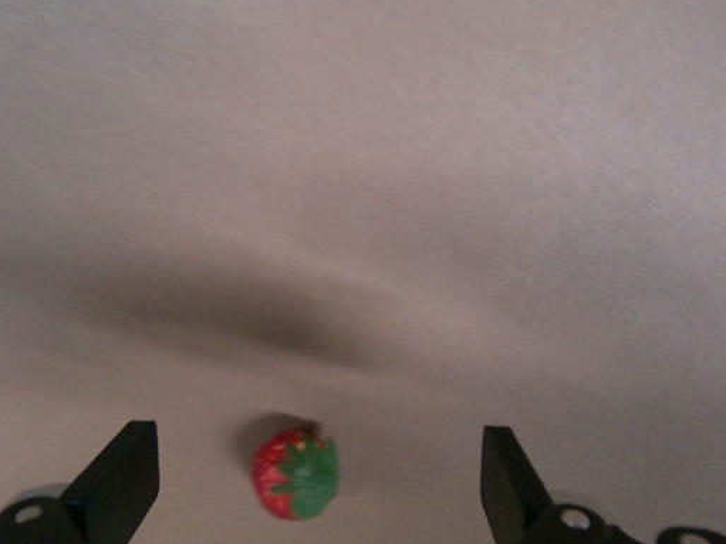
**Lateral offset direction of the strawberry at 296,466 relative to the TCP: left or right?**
Left

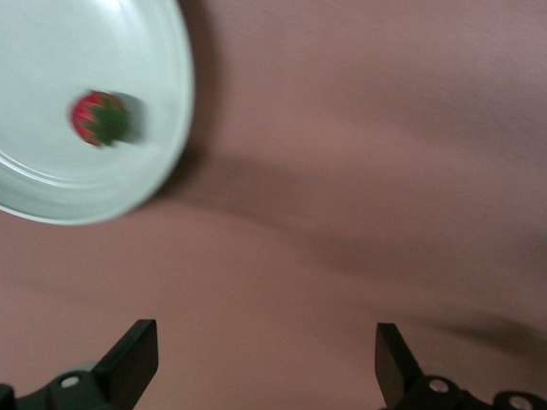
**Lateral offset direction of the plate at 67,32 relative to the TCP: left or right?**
Left

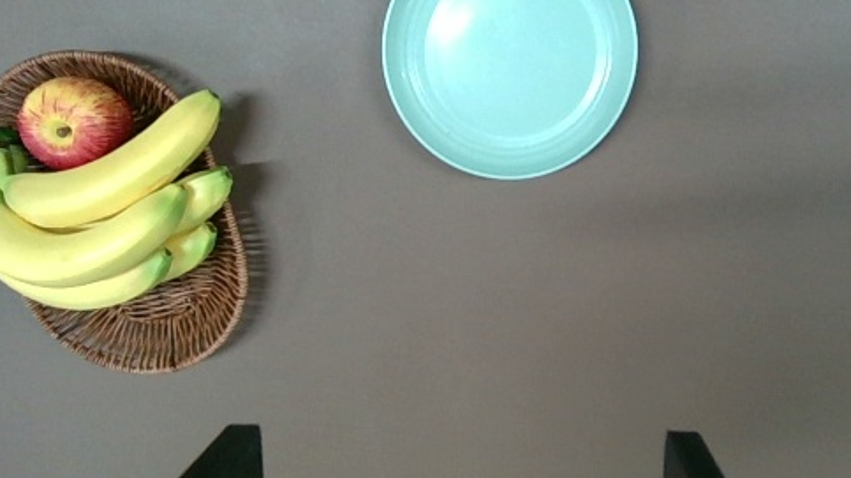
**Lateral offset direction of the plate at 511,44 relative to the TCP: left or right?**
Right

